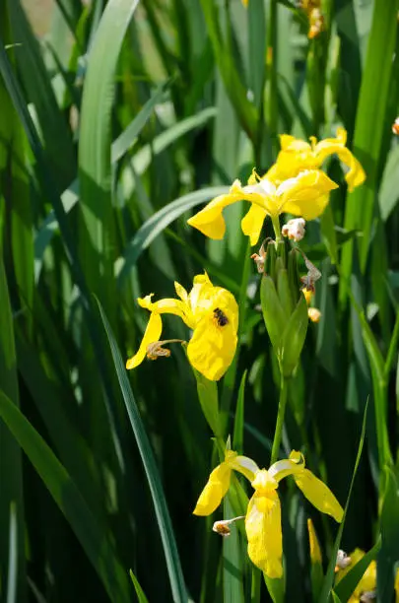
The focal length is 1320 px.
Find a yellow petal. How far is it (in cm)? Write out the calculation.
Location: (214, 334)
Edges: (208, 378), (221, 288)
Size in the image = √((221 - 208)² + (378 - 288)²) = 91 px
Actual size ≈ 5.0 cm
Distance = focal length × actual size / size in the image = 1320 × 5.0 / 91 = 72.5 cm
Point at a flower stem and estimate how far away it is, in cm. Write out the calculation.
Location: (280, 420)
Edges: (272, 464), (284, 376)
Size in the image = √((284 - 272)² + (464 - 376)²) = 89 px
Actual size ≈ 4.9 cm
Distance = focal length × actual size / size in the image = 1320 × 4.9 / 89 = 72.7 cm
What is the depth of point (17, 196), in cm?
106.6
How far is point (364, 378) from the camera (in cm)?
104.7
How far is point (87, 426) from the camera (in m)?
1.070
